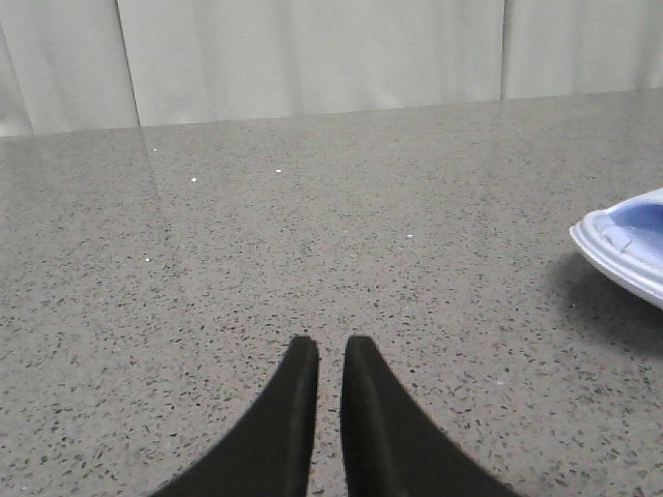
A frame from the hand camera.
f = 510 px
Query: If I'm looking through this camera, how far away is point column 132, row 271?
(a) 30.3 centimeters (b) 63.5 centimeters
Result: (a)
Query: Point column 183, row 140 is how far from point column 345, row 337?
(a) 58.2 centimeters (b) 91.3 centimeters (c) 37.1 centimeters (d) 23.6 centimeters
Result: (c)
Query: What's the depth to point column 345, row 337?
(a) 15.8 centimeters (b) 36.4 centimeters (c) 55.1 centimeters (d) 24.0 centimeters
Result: (d)
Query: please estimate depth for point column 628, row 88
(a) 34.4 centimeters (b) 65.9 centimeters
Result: (b)
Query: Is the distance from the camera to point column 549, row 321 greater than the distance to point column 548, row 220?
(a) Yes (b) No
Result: (b)
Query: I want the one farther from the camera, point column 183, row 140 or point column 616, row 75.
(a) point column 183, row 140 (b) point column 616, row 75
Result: (b)
